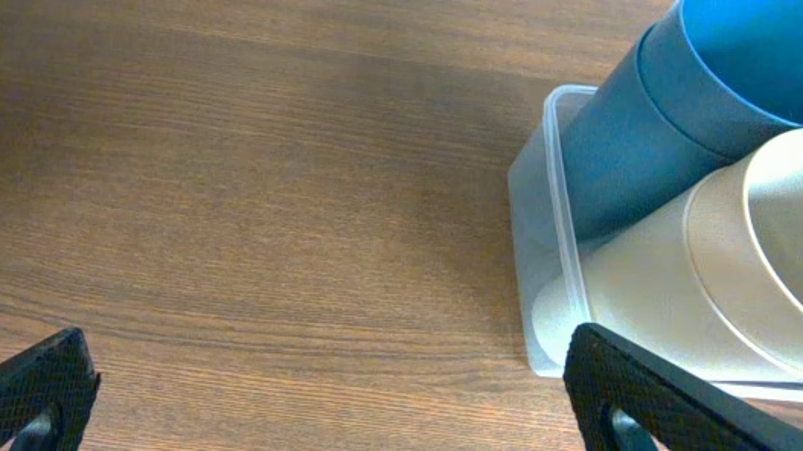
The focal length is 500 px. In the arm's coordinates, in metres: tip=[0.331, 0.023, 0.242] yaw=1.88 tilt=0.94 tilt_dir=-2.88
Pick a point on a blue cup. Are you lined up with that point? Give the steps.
Blue cup: at (732, 47)
Where the gripper would land if lowered straight down: (306, 412)
Gap right in the picture ≈ 0.214 m
Gap up in the picture ≈ 0.166 m
Picture right, in the arm's axes = (cos(yaw), sin(yaw)) = (cos(1.88), sin(1.88)) = (-0.304, 0.953)
Picture up, in the arm's axes = (-sin(yaw), cos(yaw)) = (-0.953, -0.304)
Move = gap right × picture right + gap up × picture up = 0.214 × (-0.304, 0.953) + 0.166 × (-0.953, -0.304) = (-0.223, 0.153) m
Goal = tip + move = (0.331, 0.023) + (-0.223, 0.153) = (0.108, 0.176) m
Length of the move = √((-0.223)² + 0.153²) = 0.270 m
Lined up (within 0.02 m)? 0.270 ≥ 0.02, so no
